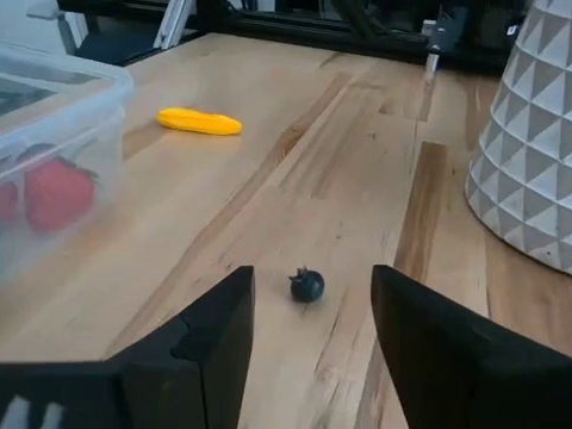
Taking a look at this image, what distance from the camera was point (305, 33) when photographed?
51.4cm

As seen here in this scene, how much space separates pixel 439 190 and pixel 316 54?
1.020ft

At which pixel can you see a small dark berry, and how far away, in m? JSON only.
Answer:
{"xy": [306, 286], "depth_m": 0.167}

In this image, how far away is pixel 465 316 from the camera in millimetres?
75

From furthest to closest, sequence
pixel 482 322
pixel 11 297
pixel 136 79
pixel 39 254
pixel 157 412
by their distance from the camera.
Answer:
pixel 136 79 > pixel 39 254 > pixel 11 297 > pixel 482 322 > pixel 157 412

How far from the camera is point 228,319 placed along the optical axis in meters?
0.074

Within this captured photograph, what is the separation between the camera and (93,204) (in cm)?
20.5

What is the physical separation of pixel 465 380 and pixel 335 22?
55.0 centimetres

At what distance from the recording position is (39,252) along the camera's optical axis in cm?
18.3

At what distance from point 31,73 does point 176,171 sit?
9.4 centimetres

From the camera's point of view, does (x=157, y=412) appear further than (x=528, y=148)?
No

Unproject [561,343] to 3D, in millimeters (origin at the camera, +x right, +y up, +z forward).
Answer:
(114, -54, 161)

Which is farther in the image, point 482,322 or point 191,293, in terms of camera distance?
point 191,293

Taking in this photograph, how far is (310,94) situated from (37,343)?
30.9 centimetres

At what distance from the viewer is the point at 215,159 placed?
26.6 cm

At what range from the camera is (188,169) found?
25.3 centimetres

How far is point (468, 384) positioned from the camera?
0.061 m

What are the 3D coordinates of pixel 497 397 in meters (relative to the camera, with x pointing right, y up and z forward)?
(0.030, -0.026, 0.054)
